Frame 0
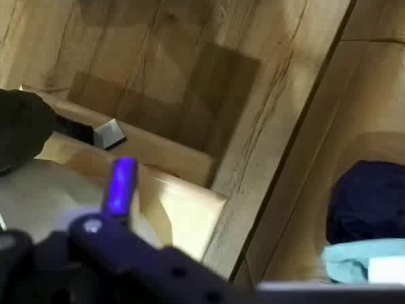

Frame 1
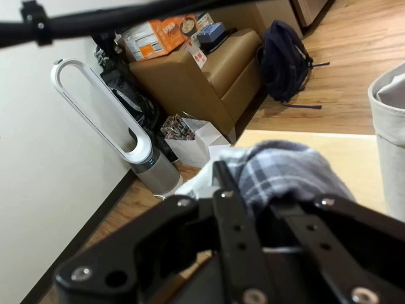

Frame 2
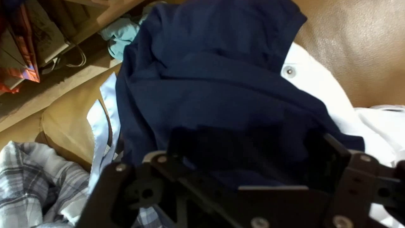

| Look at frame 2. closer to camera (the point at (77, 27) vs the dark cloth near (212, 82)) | The dark cloth near (212, 82) |
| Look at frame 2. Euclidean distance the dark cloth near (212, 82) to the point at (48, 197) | 0.31 m |
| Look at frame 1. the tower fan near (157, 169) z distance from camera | 2.15 m |
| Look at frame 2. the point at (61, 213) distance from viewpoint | 0.28 m |
